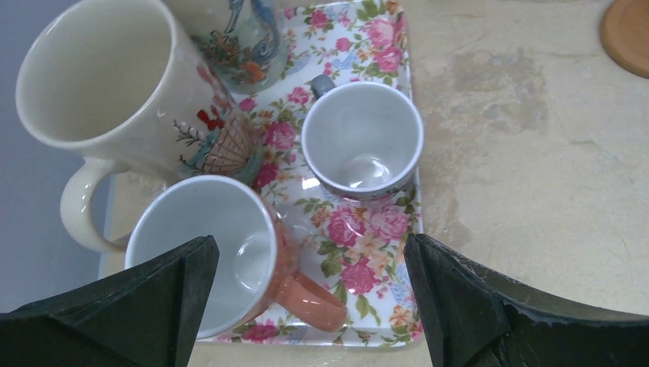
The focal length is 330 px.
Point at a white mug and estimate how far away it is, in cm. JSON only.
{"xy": [363, 125], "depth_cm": 22.6}
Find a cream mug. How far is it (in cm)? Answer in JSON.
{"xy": [125, 101], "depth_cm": 20.6}
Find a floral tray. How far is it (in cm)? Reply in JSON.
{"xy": [345, 36], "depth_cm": 31.1}
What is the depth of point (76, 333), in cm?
6.6
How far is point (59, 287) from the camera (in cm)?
27.9
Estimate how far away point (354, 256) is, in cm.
25.3
